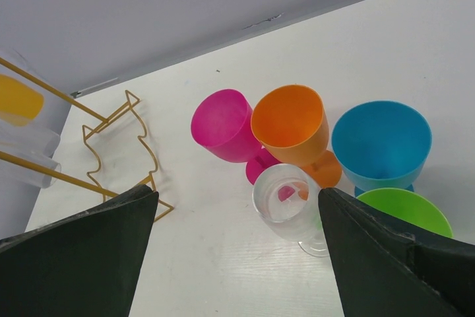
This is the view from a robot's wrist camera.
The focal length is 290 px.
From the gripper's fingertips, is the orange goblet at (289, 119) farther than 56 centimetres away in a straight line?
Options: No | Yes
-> No
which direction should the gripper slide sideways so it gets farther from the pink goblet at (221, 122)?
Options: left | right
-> right
